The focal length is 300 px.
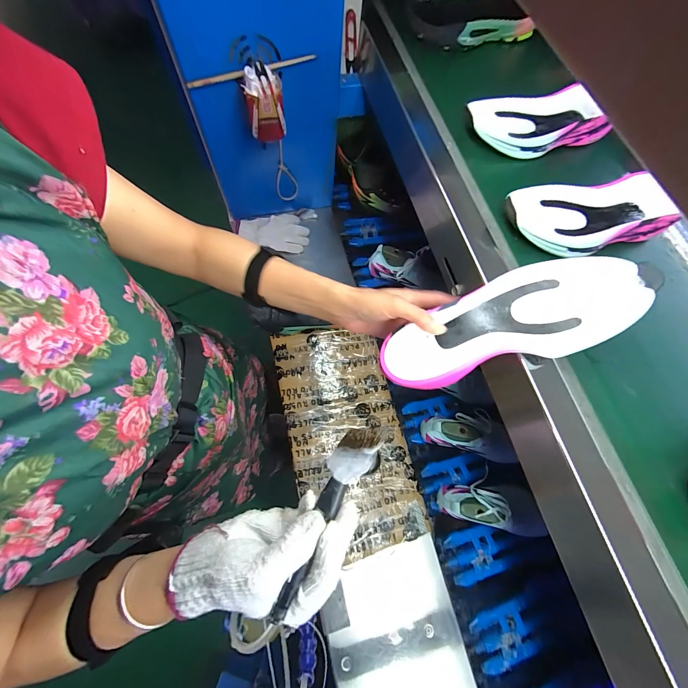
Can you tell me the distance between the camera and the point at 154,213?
1.036 ft

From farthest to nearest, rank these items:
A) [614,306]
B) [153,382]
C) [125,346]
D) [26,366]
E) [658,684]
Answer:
[658,684] → [614,306] → [153,382] → [125,346] → [26,366]

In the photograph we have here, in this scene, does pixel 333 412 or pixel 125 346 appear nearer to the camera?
pixel 125 346

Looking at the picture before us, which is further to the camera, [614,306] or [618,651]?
[618,651]

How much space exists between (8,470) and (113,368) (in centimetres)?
7.5

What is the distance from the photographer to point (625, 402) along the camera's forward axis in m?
0.33

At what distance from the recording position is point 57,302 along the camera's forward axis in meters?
0.19

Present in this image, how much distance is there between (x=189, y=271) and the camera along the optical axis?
38.1cm

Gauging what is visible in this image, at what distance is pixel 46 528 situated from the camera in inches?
7.61

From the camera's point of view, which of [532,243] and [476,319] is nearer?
[476,319]

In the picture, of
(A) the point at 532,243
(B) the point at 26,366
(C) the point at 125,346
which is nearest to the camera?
(B) the point at 26,366

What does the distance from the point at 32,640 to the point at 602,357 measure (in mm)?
612

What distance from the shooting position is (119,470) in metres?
0.24

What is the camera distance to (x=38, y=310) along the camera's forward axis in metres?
0.18

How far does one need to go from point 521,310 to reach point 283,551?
319 mm

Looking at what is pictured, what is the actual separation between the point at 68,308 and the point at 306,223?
0.73 metres

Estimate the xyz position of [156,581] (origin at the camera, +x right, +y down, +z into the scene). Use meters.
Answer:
(-0.168, 0.212, 0.271)

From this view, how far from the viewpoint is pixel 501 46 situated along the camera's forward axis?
0.56m

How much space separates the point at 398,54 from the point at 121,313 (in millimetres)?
604

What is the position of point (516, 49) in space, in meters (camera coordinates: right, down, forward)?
(0.321, -0.548, 0.563)

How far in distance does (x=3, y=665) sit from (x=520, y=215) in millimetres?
651

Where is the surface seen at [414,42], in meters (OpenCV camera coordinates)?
(0.125, -0.538, 0.539)

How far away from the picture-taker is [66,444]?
0.649ft
